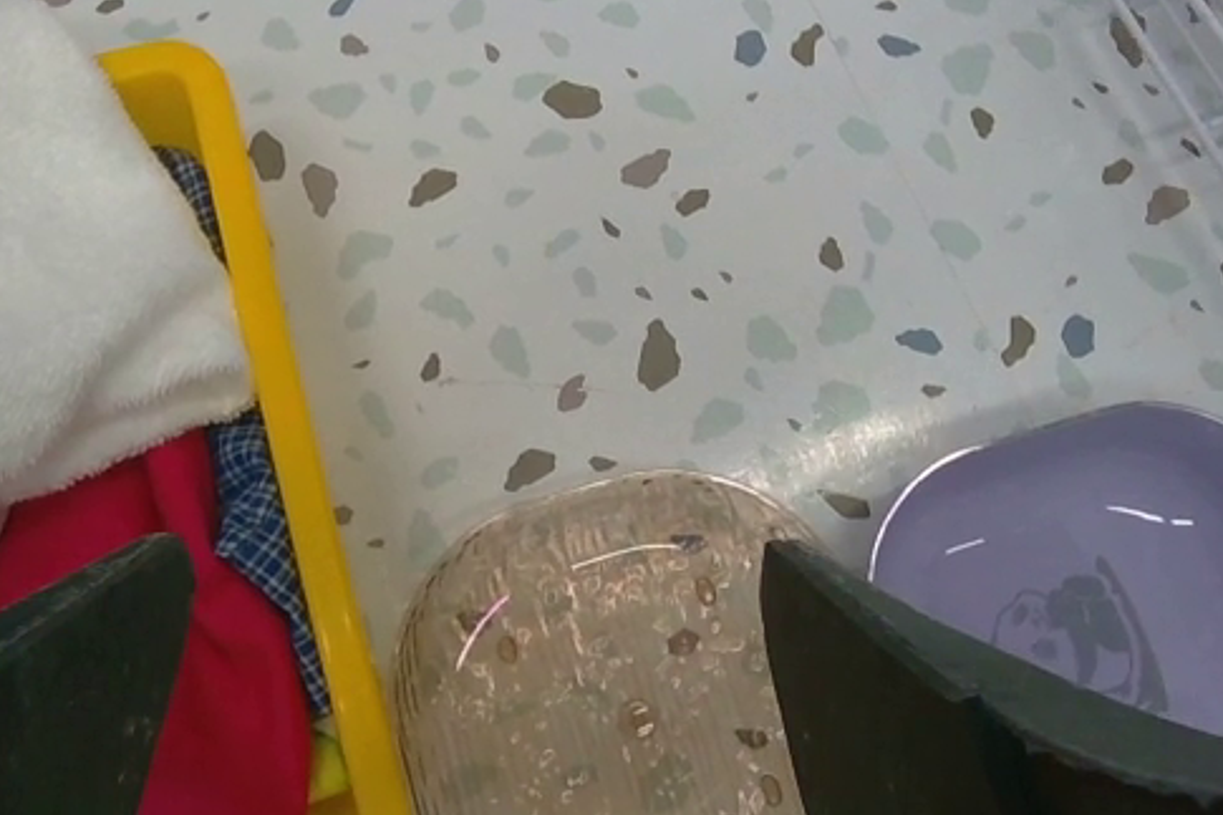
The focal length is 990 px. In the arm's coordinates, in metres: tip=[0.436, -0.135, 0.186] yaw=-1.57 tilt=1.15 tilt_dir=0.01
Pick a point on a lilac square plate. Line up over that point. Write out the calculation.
Lilac square plate: at (1130, 548)
Spot straight below the gripper: (496, 638)
Error right in the picture ≈ 0.208 m
Error up in the picture ≈ 0.028 m
Picture right, in the arm's axes = (cos(yaw), sin(yaw)) = (cos(-1.57), sin(-1.57)) = (0.001, -1.000)
Picture up, in the arm's axes = (-sin(yaw), cos(yaw)) = (1.000, 0.001)
Move = error right × picture right + error up × picture up = 0.208 × (0.001, -1.000) + 0.028 × (1.000, 0.001) = (0.028, -0.208) m
New position = tip + move = (0.436, -0.135) + (0.028, -0.208) = (0.464, -0.343) m
Distance to move = √(0.028² + (-0.208)²) = 0.210 m
Already lined up (within 0.02 m)? 0.210 ≥ 0.02, so no
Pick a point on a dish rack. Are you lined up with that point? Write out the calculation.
Dish rack: at (1221, 6)
Spot straight below the gripper: (496, 638)
Error right in the picture ≈ 0.283 m
Error up in the picture ≈ 0.241 m
Picture right, in the arm's axes = (cos(yaw), sin(yaw)) = (cos(-1.57), sin(-1.57)) = (0.001, -1.000)
Picture up, in the arm's axes = (-sin(yaw), cos(yaw)) = (1.000, 0.001)
Move = error right × picture right + error up × picture up = 0.283 × (0.001, -1.000) + 0.241 × (1.000, 0.001) = (0.241, -0.283) m
New position = tip + move = (0.436, -0.135) + (0.241, -0.283) = (0.677, -0.418) m
Distance to move = √(0.241² + (-0.283)²) = 0.372 m
Lined up (within 0.02 m)? 0.372 ≥ 0.02, so no
